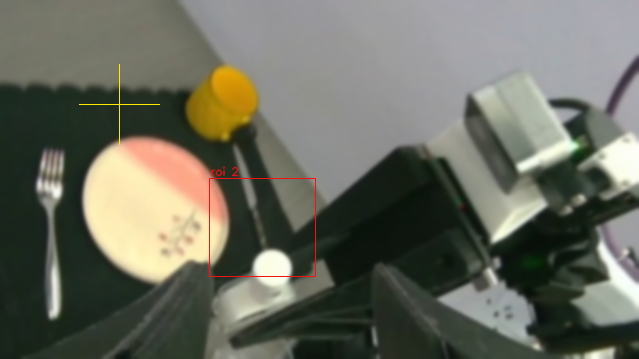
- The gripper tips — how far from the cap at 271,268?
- Around 54mm, I'd say.
